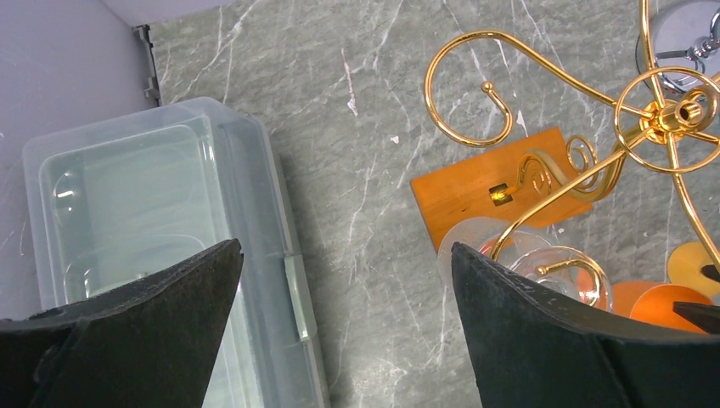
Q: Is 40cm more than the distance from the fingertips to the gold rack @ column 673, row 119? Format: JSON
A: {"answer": true}
